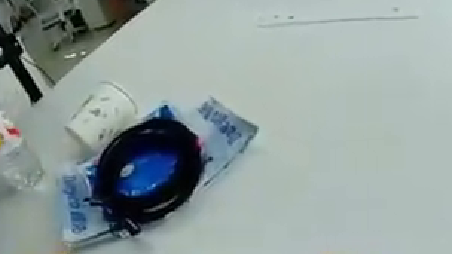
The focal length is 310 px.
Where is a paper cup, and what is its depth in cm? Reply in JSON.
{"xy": [110, 110], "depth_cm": 38.7}
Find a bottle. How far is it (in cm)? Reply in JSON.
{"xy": [17, 165], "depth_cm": 35.9}
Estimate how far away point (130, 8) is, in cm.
379.0
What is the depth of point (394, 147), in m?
0.239
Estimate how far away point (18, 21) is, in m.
4.700
